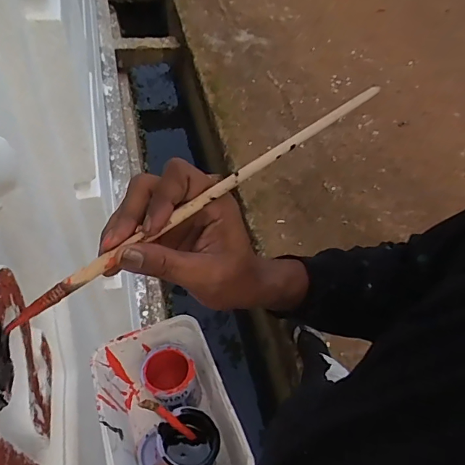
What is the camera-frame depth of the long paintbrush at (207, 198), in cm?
29.7
